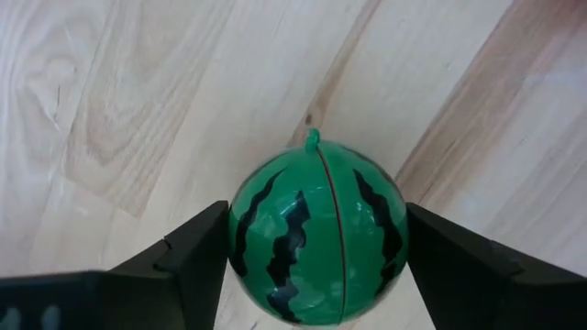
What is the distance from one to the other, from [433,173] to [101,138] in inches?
6.04

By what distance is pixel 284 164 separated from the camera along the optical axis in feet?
0.296

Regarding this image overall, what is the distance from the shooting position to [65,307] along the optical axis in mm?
35

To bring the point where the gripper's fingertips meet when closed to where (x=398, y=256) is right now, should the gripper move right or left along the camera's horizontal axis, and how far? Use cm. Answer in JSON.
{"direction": "right", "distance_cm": 2.0}

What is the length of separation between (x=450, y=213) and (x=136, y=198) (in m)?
0.149

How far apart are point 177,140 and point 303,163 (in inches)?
2.95

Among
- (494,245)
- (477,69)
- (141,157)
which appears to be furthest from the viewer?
(141,157)

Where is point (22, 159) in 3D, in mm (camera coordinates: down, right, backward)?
(-4, -138, -148)

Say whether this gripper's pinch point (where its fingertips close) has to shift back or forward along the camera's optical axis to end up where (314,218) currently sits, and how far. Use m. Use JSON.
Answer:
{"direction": "back", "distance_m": 0.029}

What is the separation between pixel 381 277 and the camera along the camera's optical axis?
8.6 centimetres

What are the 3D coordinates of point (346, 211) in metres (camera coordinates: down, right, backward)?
(0.012, 0.014, -0.082)

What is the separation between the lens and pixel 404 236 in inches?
3.53

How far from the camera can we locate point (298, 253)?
0.081m

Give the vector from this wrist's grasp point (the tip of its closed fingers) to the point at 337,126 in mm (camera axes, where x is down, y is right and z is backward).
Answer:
(-36, 8, -17)

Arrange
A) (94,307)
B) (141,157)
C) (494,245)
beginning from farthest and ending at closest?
(141,157) > (494,245) > (94,307)

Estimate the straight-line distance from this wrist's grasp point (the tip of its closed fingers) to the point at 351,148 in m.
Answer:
0.036

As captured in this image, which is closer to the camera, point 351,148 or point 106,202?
point 351,148

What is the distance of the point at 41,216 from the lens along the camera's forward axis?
0.511 feet

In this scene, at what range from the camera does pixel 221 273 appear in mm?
82

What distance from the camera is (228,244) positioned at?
9.1cm

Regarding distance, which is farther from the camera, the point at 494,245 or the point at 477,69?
the point at 477,69

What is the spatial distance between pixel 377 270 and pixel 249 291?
0.127 feet

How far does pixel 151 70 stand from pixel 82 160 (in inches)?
2.34

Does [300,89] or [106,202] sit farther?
[106,202]

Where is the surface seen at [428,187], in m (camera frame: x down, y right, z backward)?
(0.009, 0.058, -0.129)

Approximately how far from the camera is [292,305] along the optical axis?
0.278 ft

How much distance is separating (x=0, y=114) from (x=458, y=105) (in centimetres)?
21.0
